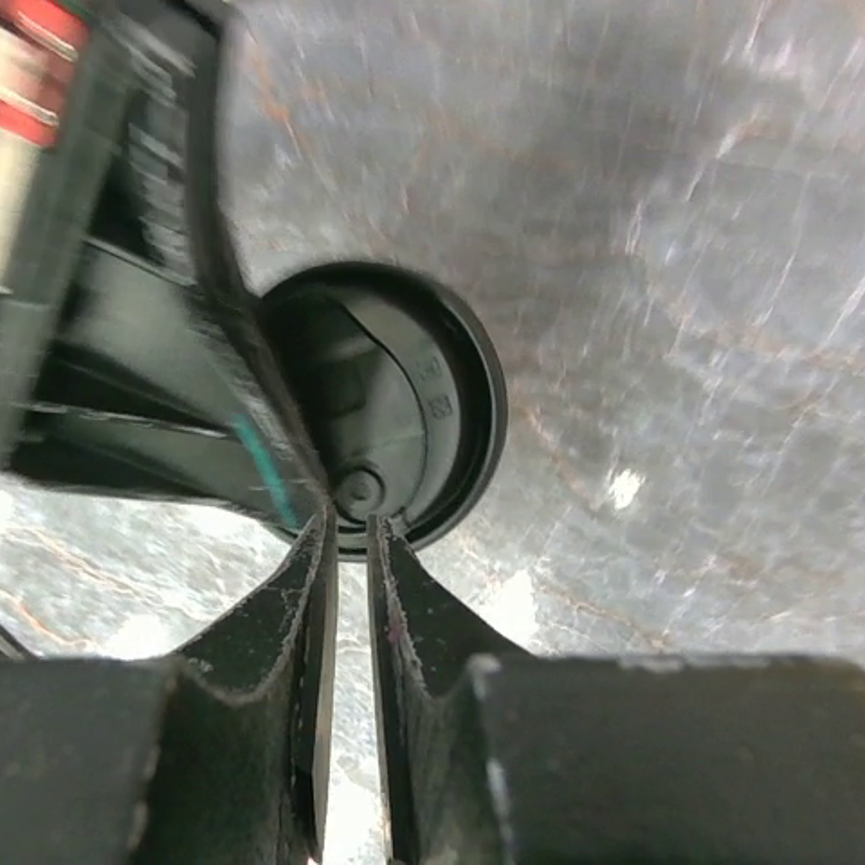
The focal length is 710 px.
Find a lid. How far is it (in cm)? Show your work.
Location: (418, 406)
Endpoints: (353, 262), (446, 532)
Apparent size = √((446 - 353)² + (532 - 262)²) = 286 px
Actual size ≈ 7.9 cm
Distance = focal length × actual size / apparent size = 710 × 7.9 / 286 = 19.6 cm
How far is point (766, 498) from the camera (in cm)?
25.8
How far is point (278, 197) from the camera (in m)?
0.30
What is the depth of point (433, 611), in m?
0.09
